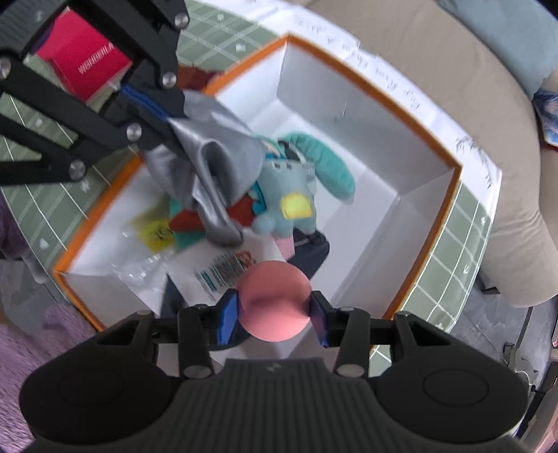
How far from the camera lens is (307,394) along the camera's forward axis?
0.155ft

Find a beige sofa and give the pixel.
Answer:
(488, 105)

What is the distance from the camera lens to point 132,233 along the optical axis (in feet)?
0.702

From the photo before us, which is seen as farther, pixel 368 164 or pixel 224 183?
pixel 368 164

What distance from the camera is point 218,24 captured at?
0.320 m

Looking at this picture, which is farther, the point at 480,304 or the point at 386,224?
the point at 480,304

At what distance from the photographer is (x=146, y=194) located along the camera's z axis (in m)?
0.197

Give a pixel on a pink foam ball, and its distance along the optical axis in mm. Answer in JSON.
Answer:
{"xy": [274, 301], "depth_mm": 139}

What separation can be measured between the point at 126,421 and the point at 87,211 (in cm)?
29.8

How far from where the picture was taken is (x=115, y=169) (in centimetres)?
26.4

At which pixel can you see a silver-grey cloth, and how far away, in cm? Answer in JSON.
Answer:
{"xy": [216, 167], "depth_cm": 12.8}

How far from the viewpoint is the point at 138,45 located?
70 millimetres

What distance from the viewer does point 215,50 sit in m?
0.309

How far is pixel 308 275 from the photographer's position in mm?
270

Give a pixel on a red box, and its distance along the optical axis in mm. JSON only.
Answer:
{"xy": [84, 63], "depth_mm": 213}

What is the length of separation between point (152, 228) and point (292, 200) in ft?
0.426

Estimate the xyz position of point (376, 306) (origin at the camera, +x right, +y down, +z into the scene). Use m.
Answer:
(0.078, 0.056, 0.186)

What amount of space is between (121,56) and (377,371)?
542 millimetres

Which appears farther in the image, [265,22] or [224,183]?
[265,22]

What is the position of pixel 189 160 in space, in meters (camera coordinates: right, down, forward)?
(-0.042, -0.036, 0.119)

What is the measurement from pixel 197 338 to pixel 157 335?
0.078ft

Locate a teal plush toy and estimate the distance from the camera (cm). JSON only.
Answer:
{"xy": [296, 188], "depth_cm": 22.4}
